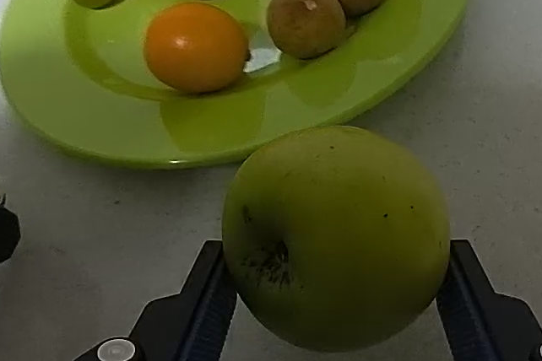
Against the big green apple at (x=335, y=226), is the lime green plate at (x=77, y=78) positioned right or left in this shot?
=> left
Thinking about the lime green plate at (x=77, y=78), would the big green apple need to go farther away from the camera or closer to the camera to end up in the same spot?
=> farther
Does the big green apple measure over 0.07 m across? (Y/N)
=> N
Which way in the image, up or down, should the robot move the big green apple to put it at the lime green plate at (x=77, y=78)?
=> up
